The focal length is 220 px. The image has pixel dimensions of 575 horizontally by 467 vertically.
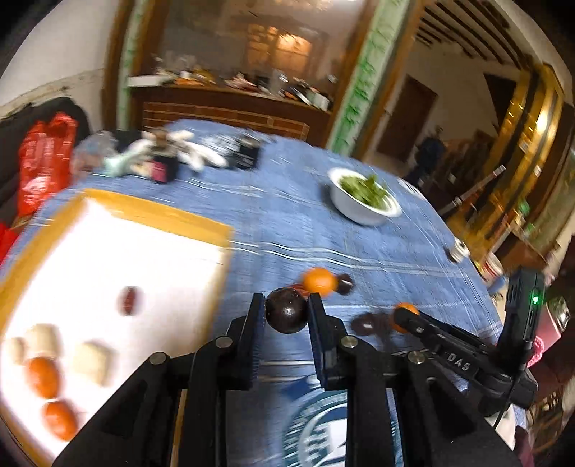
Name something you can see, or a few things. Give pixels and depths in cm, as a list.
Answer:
- dark plum (286, 315): 11.0 cm
- yellow box (151, 212): 22.8 cm

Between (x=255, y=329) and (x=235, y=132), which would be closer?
(x=255, y=329)

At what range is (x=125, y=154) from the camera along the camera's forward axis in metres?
0.276

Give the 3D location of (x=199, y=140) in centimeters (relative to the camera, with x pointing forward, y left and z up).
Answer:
(47.3, 21.2, 24.9)

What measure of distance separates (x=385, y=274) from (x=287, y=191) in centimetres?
22.1

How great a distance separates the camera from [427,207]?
583 mm

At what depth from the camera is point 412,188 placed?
0.669 m

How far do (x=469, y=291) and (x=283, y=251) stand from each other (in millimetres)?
404

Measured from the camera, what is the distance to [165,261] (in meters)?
0.218

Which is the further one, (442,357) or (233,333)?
(442,357)

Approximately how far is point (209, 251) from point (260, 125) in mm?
1018

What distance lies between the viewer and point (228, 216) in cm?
30.1

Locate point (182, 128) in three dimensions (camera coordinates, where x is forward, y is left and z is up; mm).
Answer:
(517, 296, 324)

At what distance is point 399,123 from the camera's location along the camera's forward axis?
3624 millimetres

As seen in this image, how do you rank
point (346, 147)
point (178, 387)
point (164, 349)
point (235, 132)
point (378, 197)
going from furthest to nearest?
point (346, 147), point (235, 132), point (378, 197), point (164, 349), point (178, 387)

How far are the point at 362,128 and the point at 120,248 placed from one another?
1.399 m

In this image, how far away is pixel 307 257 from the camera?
0.927 feet

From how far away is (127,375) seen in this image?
12.1 centimetres
